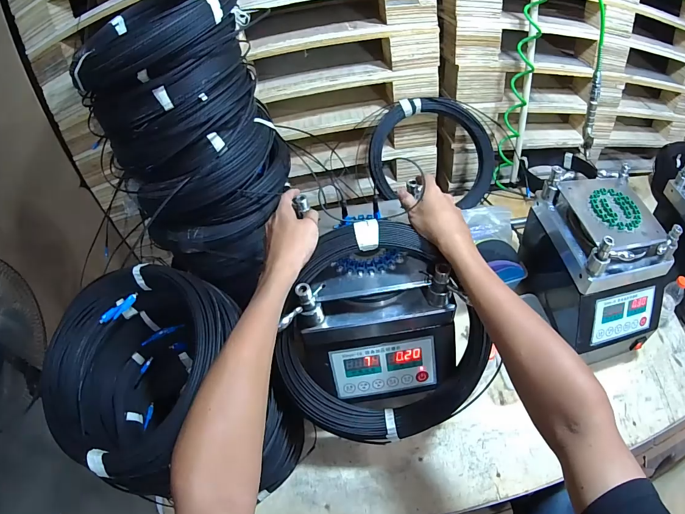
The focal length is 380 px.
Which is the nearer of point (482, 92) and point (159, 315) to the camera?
point (159, 315)

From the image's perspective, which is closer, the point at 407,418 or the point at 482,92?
the point at 407,418

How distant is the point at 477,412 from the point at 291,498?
36.3cm

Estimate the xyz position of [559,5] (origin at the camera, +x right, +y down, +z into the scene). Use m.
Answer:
(0.660, -0.803, 0.828)

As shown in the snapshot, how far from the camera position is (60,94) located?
710 mm

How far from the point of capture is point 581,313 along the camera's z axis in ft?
1.695

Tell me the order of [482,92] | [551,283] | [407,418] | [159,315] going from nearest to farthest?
[407,418], [159,315], [551,283], [482,92]

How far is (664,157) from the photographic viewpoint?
0.819 m

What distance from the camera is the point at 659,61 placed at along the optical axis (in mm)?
823

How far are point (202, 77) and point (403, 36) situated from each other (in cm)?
47.8

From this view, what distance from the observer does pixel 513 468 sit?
51.7 centimetres

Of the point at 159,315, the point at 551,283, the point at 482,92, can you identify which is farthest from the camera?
the point at 482,92

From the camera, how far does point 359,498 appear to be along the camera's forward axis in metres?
0.527

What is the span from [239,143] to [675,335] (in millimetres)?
1030

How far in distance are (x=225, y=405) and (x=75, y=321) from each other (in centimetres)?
32.2

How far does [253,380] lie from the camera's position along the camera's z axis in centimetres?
33.1

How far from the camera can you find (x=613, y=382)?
576 mm

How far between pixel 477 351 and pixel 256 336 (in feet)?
0.990

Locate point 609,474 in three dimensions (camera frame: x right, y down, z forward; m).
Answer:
(0.212, 0.175, 0.205)

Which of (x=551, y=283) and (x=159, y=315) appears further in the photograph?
(x=551, y=283)

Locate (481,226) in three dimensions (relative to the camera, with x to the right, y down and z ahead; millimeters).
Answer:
(280, -62, 719)

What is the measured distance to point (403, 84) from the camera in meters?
0.850

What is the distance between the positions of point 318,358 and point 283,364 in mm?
62
